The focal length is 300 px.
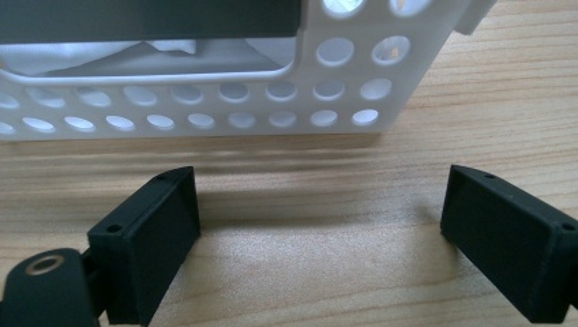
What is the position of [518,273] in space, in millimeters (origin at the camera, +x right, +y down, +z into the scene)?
(51, 24, 65)

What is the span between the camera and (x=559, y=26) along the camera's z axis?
147 millimetres

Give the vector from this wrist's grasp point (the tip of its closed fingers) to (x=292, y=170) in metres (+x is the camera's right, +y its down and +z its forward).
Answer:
(-0.008, -0.005, -0.001)

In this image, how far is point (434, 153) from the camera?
0.115 meters

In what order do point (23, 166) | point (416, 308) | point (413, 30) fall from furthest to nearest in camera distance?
point (23, 166), point (416, 308), point (413, 30)

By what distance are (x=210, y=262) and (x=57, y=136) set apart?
0.237ft

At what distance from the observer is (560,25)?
0.148 meters

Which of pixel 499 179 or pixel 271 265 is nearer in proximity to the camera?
pixel 499 179

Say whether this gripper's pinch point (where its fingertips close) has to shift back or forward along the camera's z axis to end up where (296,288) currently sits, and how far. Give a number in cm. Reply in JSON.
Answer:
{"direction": "back", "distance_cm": 2.0}

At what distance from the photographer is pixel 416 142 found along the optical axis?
0.385 feet

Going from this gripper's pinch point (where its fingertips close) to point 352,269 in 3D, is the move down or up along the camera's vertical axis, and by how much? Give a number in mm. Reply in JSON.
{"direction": "down", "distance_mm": 27}

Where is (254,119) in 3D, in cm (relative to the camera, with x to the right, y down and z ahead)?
(-1.2, -1.5, 9.9)

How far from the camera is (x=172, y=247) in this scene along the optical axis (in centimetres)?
7.2

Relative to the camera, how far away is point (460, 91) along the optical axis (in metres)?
0.129

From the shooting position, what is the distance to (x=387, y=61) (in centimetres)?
7.6

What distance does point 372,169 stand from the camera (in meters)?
0.112

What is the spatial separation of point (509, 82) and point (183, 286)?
0.513 ft

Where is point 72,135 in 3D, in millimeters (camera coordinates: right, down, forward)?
(-78, -10, 106)

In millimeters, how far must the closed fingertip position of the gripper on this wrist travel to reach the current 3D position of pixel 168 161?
57

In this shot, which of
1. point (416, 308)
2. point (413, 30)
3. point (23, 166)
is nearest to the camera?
point (413, 30)

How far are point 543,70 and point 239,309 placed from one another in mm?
164

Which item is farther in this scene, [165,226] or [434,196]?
[434,196]

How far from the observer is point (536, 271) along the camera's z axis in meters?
0.061

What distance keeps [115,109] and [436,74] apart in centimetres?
13.0

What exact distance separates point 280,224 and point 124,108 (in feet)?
0.205

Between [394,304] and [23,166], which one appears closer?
[394,304]
